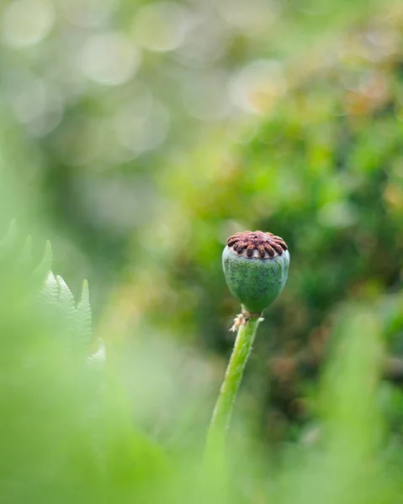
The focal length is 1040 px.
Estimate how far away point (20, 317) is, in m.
0.241
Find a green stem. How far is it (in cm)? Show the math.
Position in the image: (230, 383)
Opposite edges: (212, 447), (259, 314)
Size in the image = √((259 - 212)² + (447 - 314)²) = 141 px
Physical size ≈ 4.8 cm
Depth = focal length × physical size / size in the image = 1040 × 4.8 / 141 = 35.4 cm
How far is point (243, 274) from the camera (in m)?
0.380
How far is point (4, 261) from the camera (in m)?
0.257
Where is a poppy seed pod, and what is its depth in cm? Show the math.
Position in the image: (255, 268)
Opposite edges: (254, 231), (257, 314)
Size in the image = √((257 - 254)² + (314 - 231)²) = 83 px
Physical size ≈ 3.1 cm
Depth = focal length × physical size / size in the image = 1040 × 3.1 / 83 = 38.8 cm
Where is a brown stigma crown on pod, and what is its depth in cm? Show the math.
Position in the image: (257, 244)
Opposite edges: (226, 242), (287, 247)
Size in the image = √((287 - 226)² + (247 - 242)²) = 61 px
Physical size ≈ 2.3 cm
Depth = focal length × physical size / size in the image = 1040 × 2.3 / 61 = 39.2 cm
